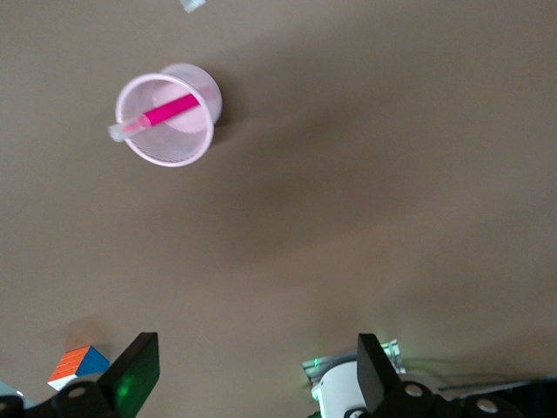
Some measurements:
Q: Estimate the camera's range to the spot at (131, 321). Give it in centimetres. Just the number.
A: 60.2
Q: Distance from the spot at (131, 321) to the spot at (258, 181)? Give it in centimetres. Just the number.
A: 36.4
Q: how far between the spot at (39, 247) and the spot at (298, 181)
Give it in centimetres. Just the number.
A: 40.7
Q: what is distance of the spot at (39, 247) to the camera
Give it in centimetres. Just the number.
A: 50.9
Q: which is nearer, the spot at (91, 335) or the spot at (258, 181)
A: spot at (258, 181)
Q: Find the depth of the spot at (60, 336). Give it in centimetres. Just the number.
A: 61.9
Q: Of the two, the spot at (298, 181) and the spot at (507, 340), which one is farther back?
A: spot at (507, 340)
